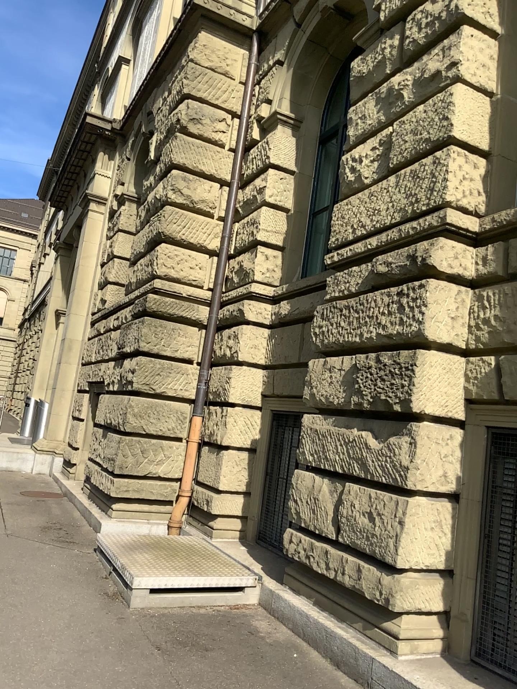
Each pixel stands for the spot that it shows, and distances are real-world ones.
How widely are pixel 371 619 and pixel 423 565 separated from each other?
1.85 feet

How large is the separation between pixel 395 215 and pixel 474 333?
3.96 ft

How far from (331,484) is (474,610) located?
4.33 ft

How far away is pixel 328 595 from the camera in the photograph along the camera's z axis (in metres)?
4.43

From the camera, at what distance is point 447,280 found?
4.08 meters

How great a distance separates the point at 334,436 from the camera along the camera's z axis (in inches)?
184

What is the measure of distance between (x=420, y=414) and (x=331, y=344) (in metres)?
1.21

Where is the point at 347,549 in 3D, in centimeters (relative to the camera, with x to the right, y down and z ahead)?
(67, 158, 428)

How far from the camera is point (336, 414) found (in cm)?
473

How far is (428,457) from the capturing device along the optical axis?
3.92 metres

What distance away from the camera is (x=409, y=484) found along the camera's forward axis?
3943 mm

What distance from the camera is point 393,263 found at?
4535 mm

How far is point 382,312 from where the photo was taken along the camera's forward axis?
4.42 meters

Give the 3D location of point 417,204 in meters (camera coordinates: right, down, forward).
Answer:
(1.24, -1.03, 4.46)

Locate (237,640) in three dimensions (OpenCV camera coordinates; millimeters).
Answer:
(-152, 2242, 4238)

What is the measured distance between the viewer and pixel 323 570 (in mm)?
4488
